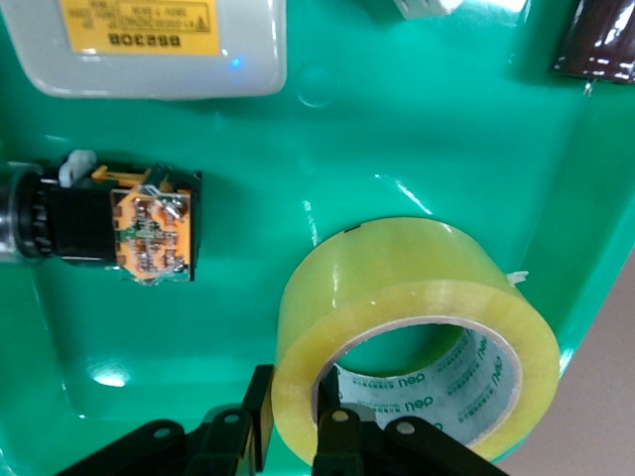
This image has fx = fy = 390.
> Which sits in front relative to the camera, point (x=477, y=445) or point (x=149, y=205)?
point (x=149, y=205)
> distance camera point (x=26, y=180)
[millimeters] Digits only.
116
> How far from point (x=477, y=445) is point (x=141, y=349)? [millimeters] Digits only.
156
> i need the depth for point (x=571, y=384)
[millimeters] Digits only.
239
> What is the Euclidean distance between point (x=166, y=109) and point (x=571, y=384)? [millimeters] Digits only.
272
